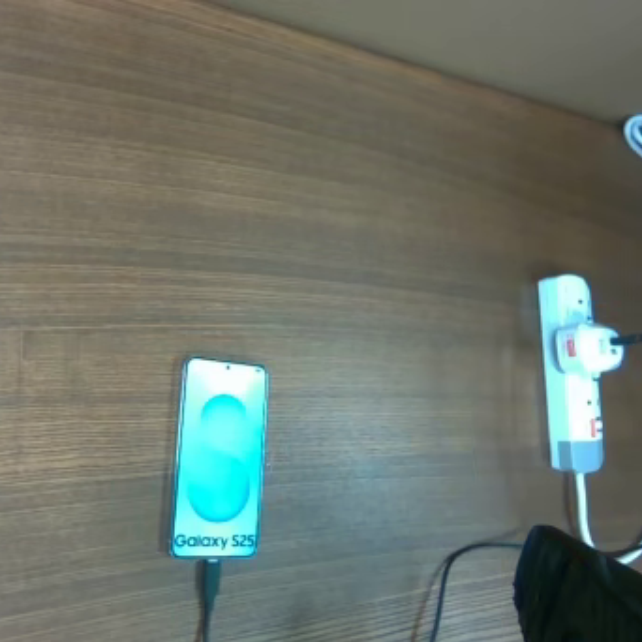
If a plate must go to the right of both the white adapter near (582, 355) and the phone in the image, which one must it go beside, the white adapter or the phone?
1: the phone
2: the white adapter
2: the white adapter
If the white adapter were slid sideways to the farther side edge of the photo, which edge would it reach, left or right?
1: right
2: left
2: left
